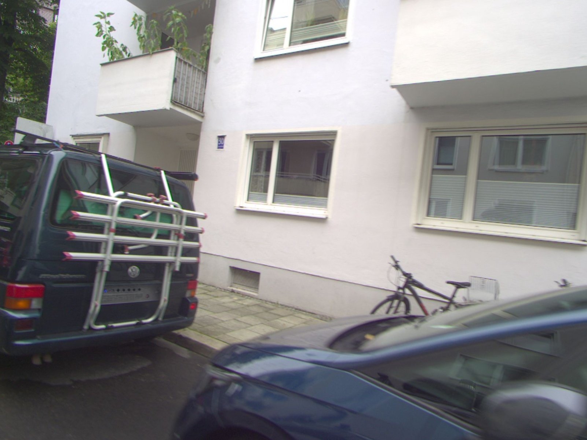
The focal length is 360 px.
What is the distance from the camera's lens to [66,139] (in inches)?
422

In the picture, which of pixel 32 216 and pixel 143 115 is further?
pixel 143 115

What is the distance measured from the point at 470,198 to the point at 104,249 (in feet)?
14.1

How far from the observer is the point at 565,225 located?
412 centimetres

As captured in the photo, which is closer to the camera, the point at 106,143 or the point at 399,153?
the point at 399,153

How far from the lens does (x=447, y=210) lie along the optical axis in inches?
192

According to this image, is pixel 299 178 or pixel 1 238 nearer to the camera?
pixel 1 238

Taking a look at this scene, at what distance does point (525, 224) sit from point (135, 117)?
25.2 feet

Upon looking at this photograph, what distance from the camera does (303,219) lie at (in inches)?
238

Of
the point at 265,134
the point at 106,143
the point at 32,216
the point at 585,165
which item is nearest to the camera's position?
the point at 32,216

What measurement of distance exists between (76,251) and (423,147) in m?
4.24

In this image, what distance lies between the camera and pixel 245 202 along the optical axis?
274 inches

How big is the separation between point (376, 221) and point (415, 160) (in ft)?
3.28

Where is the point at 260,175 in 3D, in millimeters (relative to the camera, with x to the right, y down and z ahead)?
(-633, -834, 7226)

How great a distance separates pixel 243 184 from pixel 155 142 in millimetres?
3614

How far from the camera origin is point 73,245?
295 cm

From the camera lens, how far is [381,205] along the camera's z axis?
529 cm

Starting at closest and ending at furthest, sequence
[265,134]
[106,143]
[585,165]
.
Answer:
[585,165] → [265,134] → [106,143]

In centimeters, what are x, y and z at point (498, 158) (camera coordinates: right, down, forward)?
(408, -118, 698)

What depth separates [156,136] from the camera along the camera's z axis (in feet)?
30.5

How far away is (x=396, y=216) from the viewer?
5.13 metres

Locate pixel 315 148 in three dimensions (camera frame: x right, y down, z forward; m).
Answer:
(0.52, -1.60, 8.43)

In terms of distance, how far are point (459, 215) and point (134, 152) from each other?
7436 mm
